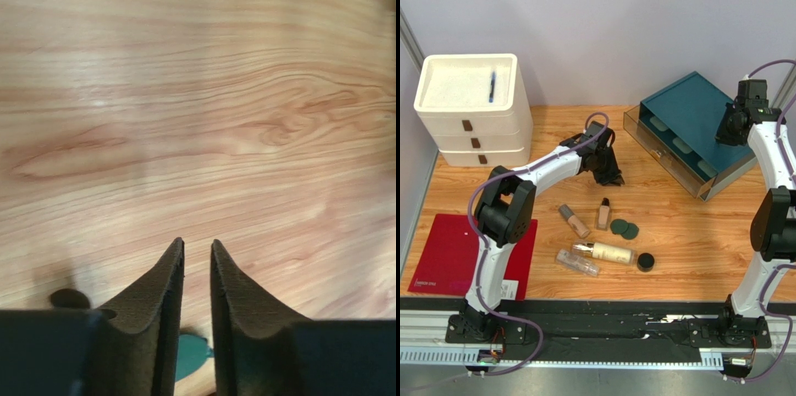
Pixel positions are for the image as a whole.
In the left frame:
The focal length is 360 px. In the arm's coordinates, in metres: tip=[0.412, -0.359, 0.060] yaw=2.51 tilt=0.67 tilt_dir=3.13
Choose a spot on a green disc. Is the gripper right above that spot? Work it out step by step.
Green disc: at (193, 355)
Spot straight below the gripper: (151, 203)
Gap right in the image ≈ 0.023 m
Gap up in the image ≈ -0.128 m
Image right, in the arm's axes = (cos(yaw), sin(yaw)) = (cos(2.51), sin(2.51)) = (-0.807, 0.590)
Image up, in the arm's axes = (-sin(yaw), cos(yaw)) = (-0.590, -0.807)
Move = gap right × image right + gap up × image up = 0.023 × (-0.807, 0.590) + (-0.128) × (-0.590, -0.807) = (0.057, 0.117) m
Target = tip + move = (0.412, -0.359) + (0.057, 0.117) = (0.469, -0.242) m
Distance to move = √(0.057² + 0.117²) = 0.130 m
Lined up (within 0.02 m)? 0.130 ≥ 0.02, so no
